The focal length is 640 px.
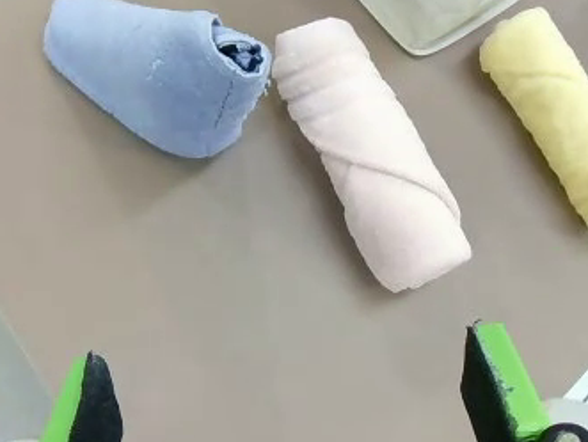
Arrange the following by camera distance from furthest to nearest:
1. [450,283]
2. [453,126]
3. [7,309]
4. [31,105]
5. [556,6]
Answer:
[556,6]
[453,126]
[450,283]
[31,105]
[7,309]

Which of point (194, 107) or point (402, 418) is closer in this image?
point (194, 107)

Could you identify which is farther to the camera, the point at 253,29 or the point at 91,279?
the point at 253,29

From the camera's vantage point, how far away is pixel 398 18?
566mm

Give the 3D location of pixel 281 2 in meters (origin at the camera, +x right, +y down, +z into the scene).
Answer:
(-0.009, -0.203, 0.578)

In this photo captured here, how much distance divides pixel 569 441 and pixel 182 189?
442 mm

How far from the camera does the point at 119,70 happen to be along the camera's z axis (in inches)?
16.89

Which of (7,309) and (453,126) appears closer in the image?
(7,309)

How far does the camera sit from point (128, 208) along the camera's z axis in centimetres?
49.5

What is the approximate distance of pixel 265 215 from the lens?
0.521 metres

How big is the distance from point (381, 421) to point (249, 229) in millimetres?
188

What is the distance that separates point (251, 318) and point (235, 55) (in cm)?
22.3

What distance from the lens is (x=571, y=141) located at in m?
0.539

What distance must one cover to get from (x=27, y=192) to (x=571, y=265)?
48.9cm

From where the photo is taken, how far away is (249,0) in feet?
1.870

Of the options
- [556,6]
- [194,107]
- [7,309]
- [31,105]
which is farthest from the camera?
[556,6]

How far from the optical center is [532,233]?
1.888 feet

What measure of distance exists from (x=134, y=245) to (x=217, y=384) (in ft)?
0.410

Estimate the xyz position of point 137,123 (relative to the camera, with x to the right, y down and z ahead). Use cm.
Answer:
(-11.5, -7.2, 46.1)

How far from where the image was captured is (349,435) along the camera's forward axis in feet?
1.608

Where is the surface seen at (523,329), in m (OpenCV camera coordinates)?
(0.206, 0.098, 0.549)

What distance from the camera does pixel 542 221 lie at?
22.91 inches

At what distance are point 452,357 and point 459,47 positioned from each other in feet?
0.980
